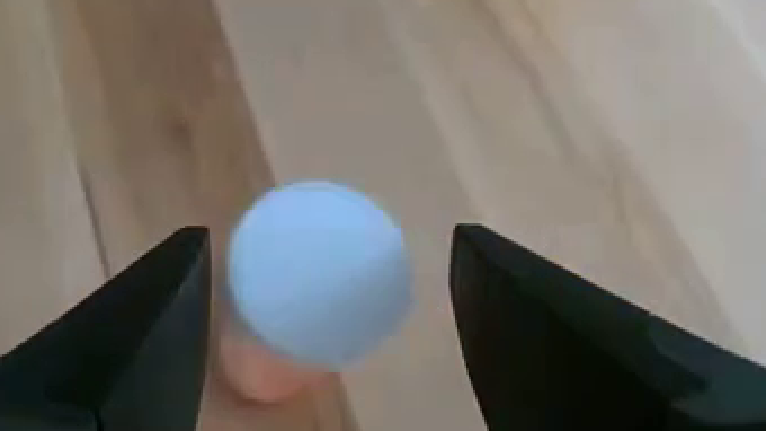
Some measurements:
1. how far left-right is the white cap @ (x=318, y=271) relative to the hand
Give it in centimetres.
Left: 0.5 cm.
